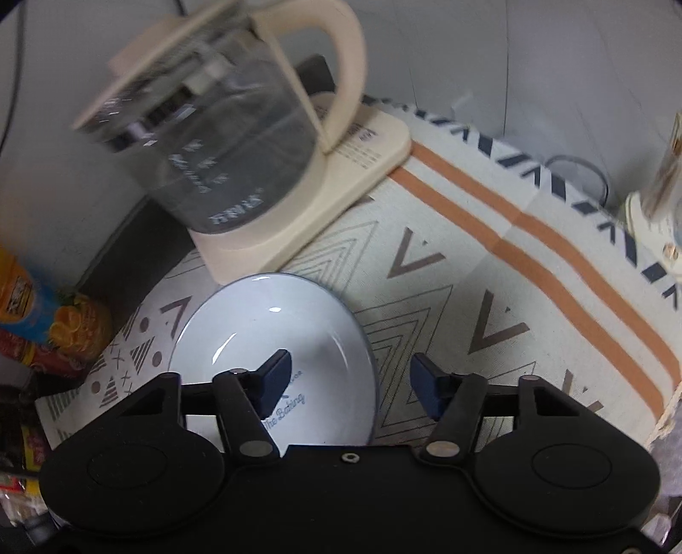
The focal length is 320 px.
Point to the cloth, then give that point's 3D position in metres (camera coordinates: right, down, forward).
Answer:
[490,298], at (0.097, 0.012, 0.204)

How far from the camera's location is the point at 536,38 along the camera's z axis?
491 millimetres

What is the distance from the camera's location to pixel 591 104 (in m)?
0.510

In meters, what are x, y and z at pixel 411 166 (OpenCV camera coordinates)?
(0.057, -0.105, 0.274)

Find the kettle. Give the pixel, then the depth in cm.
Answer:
(222, 141), 16.8 cm

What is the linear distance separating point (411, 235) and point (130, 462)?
0.233 m

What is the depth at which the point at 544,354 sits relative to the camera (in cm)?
17.8

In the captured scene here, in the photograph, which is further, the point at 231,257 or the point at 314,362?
the point at 231,257

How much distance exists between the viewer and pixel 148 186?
0.611 feet

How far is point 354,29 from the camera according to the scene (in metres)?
0.173

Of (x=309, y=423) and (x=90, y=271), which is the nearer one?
(x=309, y=423)

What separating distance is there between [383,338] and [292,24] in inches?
8.95

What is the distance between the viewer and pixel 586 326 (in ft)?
0.574

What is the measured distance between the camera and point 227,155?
0.177 metres

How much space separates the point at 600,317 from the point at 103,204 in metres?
0.500

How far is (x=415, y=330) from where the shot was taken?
0.212m

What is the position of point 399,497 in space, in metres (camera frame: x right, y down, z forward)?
(0.008, 0.037, 0.044)

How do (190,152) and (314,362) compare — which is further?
(314,362)

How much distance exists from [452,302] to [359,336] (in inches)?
2.81
